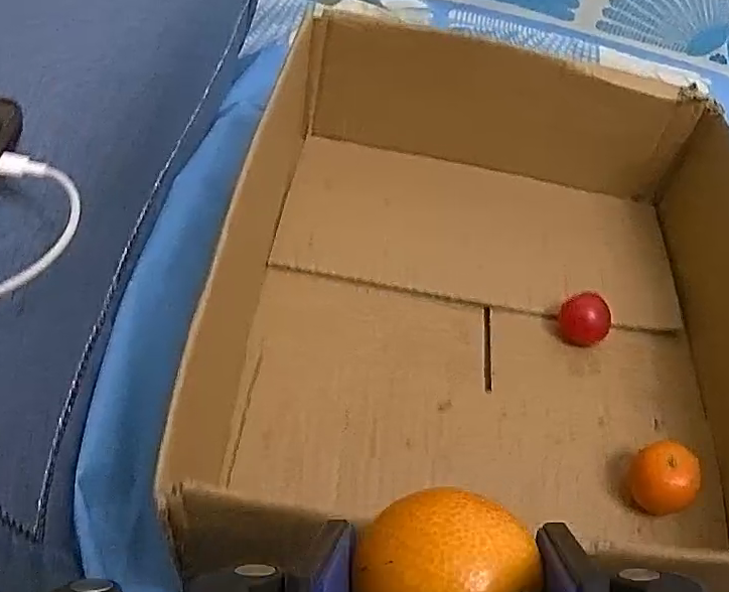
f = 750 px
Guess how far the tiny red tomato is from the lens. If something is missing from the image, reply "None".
The distance from the camera to the tiny red tomato comes out to 42.2 centimetres.
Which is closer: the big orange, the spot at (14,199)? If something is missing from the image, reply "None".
Of the big orange and the spot at (14,199), the one in front from the camera's view is the big orange.
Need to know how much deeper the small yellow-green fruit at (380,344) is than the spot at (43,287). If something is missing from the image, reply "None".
None
